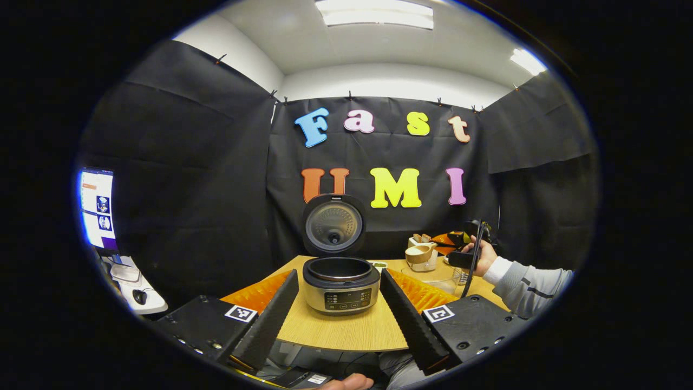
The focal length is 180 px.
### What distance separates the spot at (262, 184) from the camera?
103.5 centimetres

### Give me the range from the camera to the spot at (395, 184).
104.6 centimetres

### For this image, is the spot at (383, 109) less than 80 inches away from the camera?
yes

